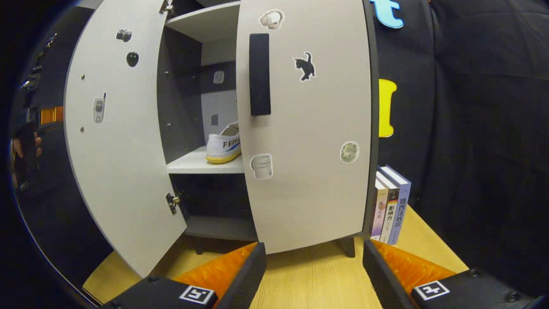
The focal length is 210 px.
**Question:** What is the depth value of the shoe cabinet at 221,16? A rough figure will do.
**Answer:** 0.42 meters

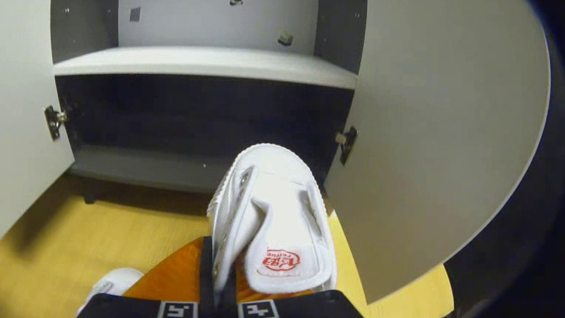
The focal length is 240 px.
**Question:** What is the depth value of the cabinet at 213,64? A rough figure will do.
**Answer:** 0.26 meters

